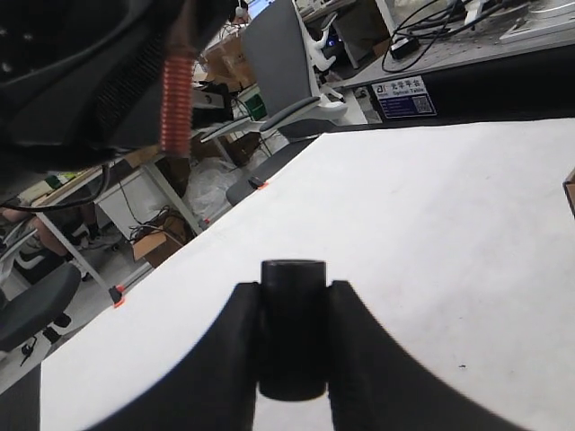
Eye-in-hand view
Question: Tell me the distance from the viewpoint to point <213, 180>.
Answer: about 79.3 in

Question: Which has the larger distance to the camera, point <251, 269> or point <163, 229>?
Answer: point <163, 229>

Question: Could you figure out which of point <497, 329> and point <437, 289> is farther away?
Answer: point <437, 289>

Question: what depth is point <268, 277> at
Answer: about 4.4 in

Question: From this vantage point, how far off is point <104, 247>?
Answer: about 113.9 in

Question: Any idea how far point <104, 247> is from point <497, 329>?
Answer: about 116.8 in

